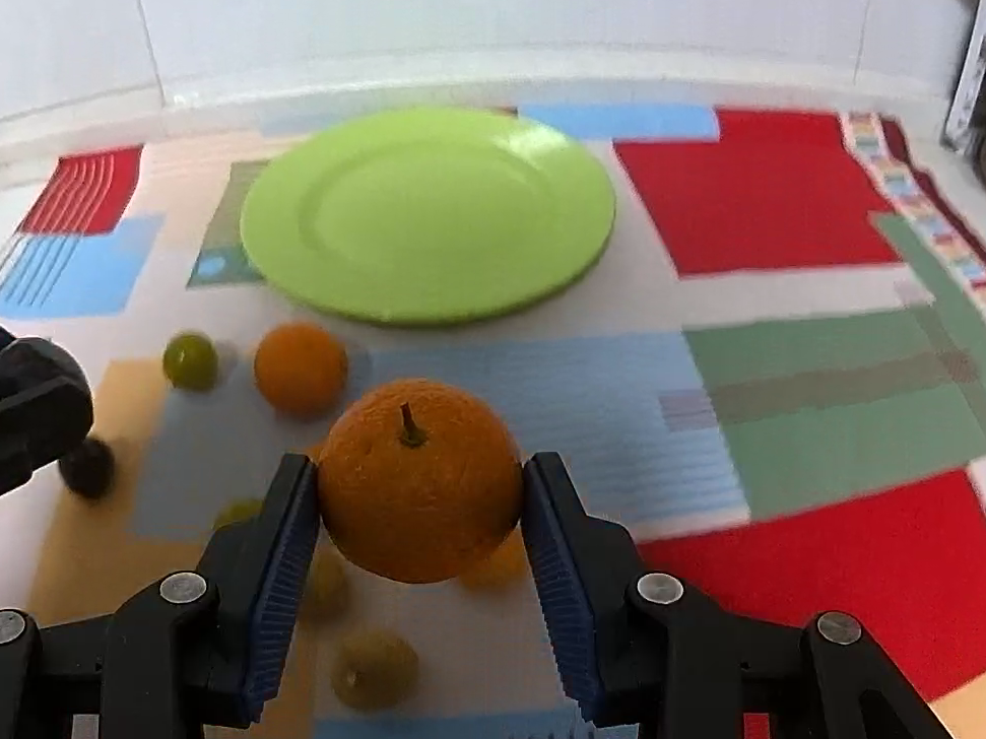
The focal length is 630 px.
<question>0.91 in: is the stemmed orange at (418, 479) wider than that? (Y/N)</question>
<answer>Y</answer>
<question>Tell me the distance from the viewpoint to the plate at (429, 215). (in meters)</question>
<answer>0.366 m</answer>
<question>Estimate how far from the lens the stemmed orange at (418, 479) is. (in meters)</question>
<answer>0.101 m</answer>
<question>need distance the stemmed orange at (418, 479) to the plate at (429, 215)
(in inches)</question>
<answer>10.9 in</answer>
